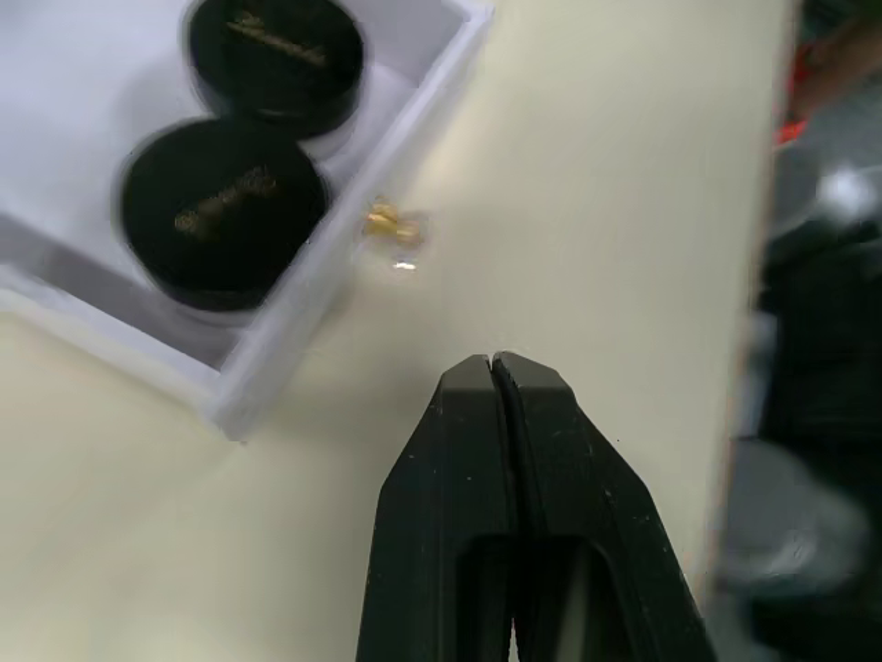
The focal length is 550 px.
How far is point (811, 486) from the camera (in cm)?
29.8
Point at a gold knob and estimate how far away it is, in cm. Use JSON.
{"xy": [387, 221], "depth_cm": 16.8}
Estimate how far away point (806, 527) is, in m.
0.289
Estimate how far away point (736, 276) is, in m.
0.208
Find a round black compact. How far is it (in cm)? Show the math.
Pixel: (273, 61)
Opposite edges: (195, 69), (363, 69)
Size in pixels = 363 - 195 = 168 px
Actual size ≈ 4.6 cm
Distance from the camera = focal length · actual size / size in pixels = 550 · 4.6 / 168 = 15.1 cm
